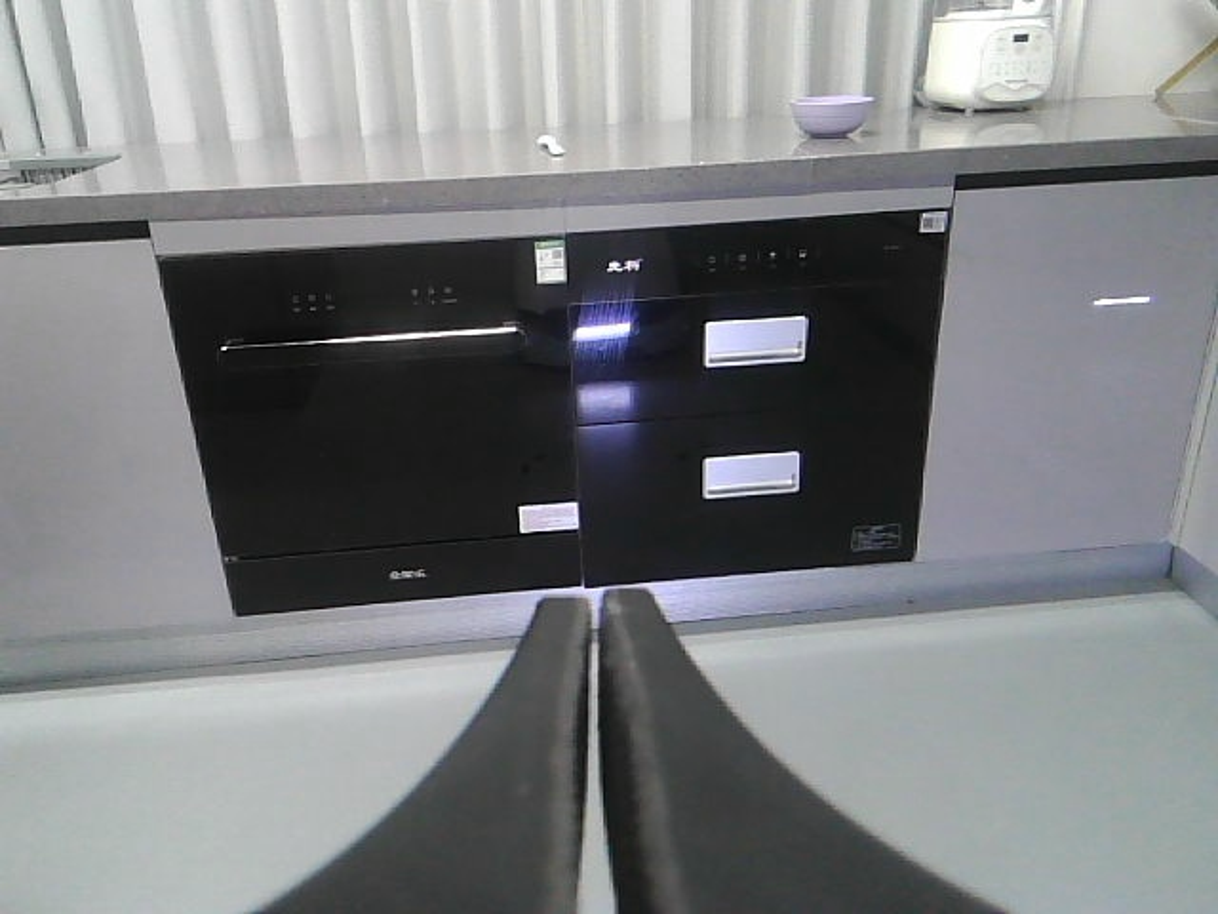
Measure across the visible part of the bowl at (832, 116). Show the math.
Physical size ≈ 11.6 cm
Edges: (792, 116), (866, 116)
Size in pixels = 866 - 792 = 74 px
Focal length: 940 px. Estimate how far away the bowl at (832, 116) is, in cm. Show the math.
Depth = focal length * physical size / size in pixels = 940 * 11.6 / 74 = 147.4 cm
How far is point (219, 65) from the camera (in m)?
1.850
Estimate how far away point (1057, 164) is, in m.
1.407
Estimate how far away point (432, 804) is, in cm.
7.3
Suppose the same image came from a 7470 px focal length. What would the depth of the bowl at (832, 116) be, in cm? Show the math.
Depth = focal length * physical size / size in pixels = 7470 * 11.6 / 74 = 1171.0 cm
